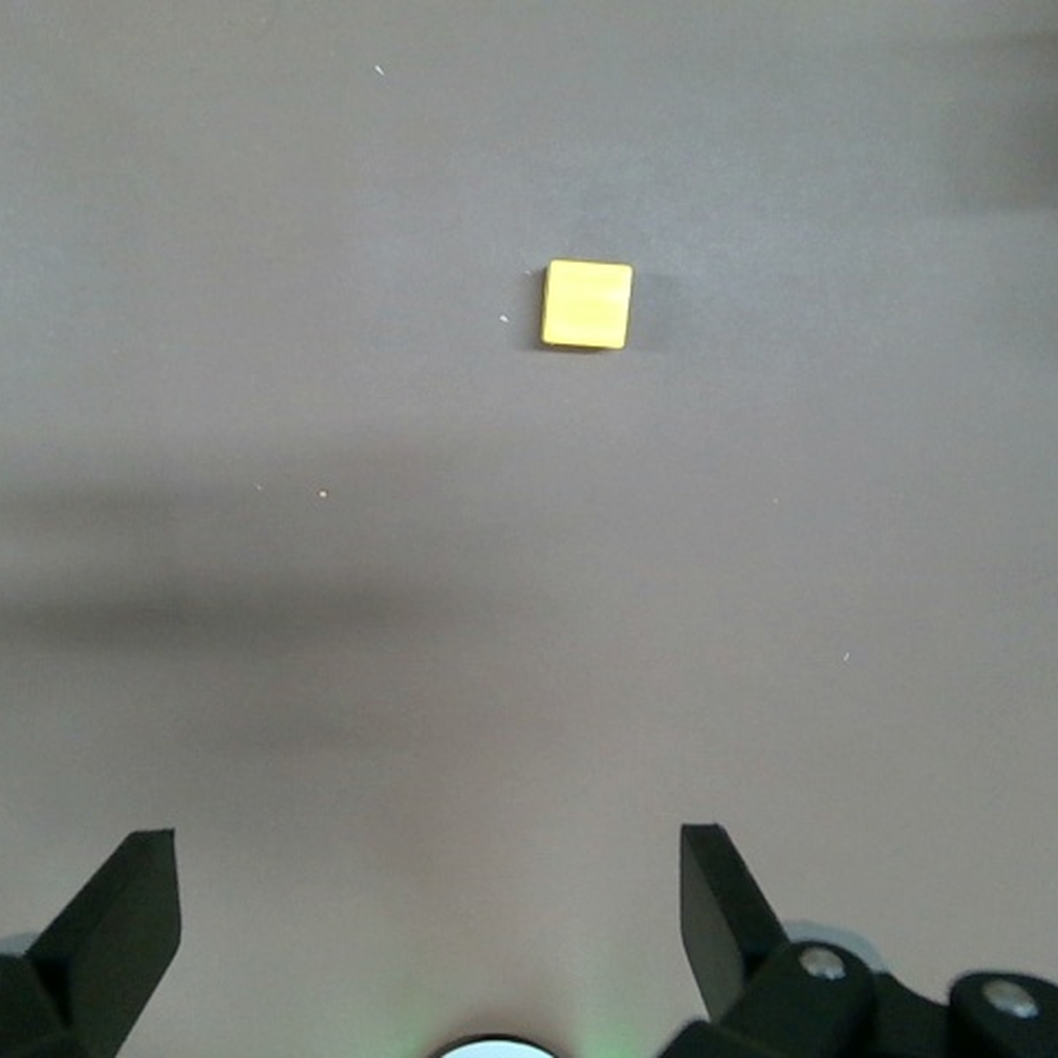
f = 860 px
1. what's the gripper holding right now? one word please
nothing
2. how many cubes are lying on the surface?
just one
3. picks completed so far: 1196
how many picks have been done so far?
1196 picks
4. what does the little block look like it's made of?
painted wood or plastic
5. Any idea how wide the yellow block at (x=587, y=307) is (inches)? Just the number.
2.2
